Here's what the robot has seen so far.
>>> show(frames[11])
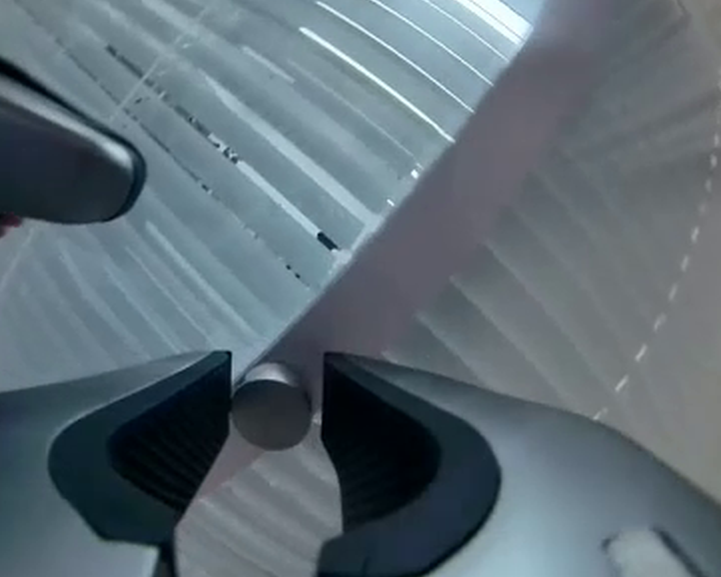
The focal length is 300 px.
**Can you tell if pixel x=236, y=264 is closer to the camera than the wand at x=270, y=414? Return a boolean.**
False

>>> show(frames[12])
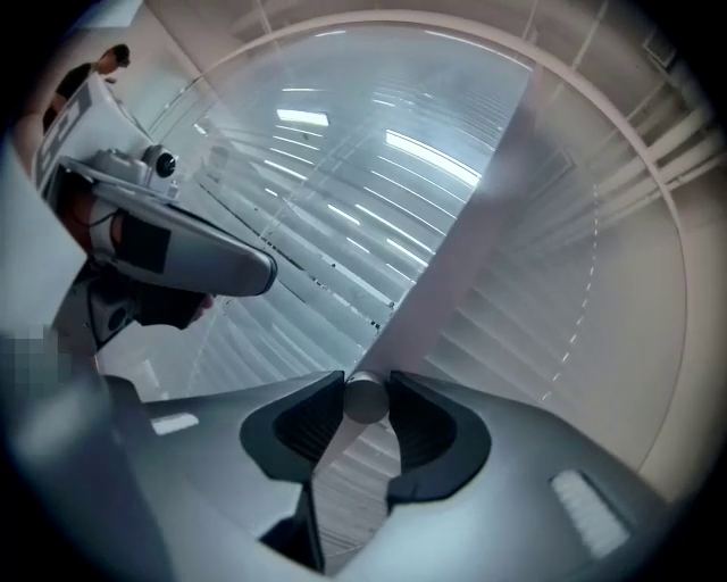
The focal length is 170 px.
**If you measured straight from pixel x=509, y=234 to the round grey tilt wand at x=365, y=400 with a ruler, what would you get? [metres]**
About 0.195 m.

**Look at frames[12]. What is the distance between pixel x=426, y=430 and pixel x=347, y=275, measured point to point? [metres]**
About 0.130 m.

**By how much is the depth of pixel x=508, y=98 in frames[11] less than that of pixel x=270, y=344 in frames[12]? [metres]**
0.039 m.

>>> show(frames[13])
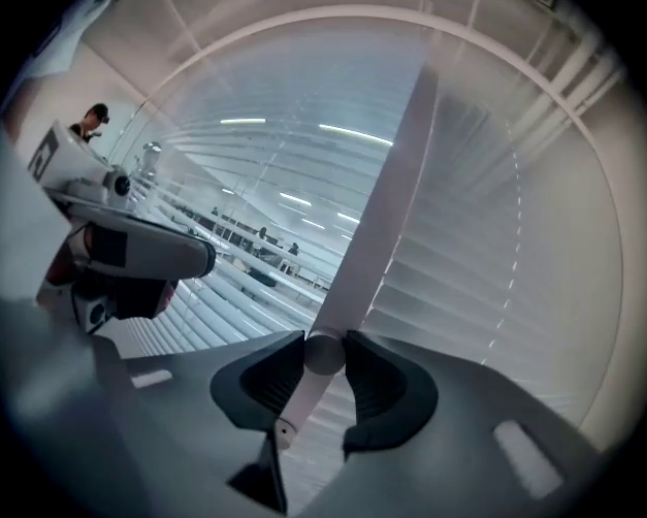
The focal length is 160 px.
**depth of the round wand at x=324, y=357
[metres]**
About 0.097 m.

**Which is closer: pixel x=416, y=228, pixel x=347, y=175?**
Pixel x=416, y=228.

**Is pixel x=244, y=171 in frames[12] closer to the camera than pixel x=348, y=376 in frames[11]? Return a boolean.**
False

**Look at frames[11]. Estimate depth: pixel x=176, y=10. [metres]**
About 0.113 m.

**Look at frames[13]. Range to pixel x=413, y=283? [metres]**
About 0.135 m.

